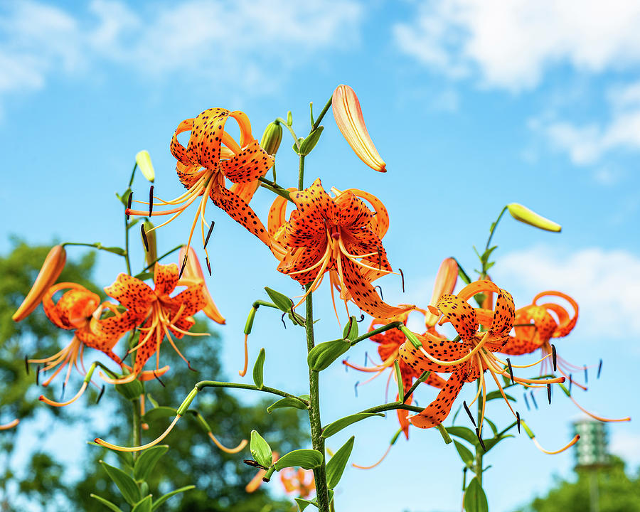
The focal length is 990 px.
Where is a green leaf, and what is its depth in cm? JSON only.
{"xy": [346, 422], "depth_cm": 70.4}
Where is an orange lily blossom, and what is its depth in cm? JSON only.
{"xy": [468, 351], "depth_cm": 77.0}
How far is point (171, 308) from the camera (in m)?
1.009
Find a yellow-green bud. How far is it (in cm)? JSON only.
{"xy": [532, 217], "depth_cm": 85.4}
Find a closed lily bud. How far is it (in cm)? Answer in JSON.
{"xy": [355, 126], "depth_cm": 75.3}
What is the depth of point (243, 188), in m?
0.805
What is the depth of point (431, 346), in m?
0.748
